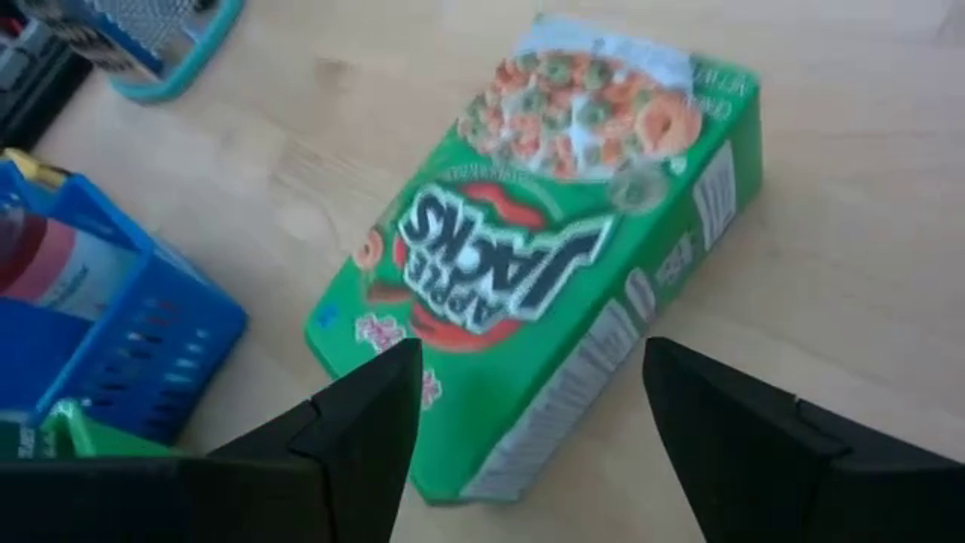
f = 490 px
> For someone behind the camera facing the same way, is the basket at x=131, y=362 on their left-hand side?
yes
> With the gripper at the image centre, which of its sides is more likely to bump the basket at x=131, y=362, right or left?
left
